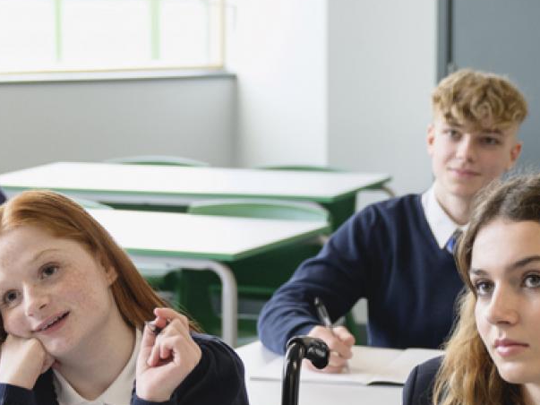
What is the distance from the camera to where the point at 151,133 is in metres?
7.30

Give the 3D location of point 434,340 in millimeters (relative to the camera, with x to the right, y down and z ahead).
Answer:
(350, 294, 3422)

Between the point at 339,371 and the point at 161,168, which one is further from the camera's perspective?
the point at 161,168

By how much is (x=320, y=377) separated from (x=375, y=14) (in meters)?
4.04

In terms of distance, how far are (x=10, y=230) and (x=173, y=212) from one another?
9.46 ft

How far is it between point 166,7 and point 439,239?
14.4ft

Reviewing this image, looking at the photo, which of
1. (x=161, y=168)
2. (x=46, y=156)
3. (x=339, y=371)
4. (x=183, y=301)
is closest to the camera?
(x=339, y=371)

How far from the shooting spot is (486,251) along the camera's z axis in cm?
190

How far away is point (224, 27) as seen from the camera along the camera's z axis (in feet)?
25.0

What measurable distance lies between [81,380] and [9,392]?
5.7 inches

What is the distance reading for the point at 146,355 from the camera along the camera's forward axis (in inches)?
82.3

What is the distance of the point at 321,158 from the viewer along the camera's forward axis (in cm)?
709

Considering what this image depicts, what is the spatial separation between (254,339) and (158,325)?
3.27 metres

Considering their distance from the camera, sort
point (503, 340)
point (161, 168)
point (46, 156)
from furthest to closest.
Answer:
point (46, 156) > point (161, 168) > point (503, 340)

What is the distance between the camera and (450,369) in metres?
1.92

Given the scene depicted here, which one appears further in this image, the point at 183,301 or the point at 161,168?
the point at 161,168

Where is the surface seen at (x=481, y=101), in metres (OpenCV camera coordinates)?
(0.44, -0.21, 3.36)

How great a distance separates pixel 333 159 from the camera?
23.0 feet

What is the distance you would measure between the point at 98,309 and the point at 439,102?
54.8 inches

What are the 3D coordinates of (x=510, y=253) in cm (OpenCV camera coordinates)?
(28, 6, 188)

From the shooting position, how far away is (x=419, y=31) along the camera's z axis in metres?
6.74

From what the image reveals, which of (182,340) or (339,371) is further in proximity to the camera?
(339,371)

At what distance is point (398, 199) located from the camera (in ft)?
11.4
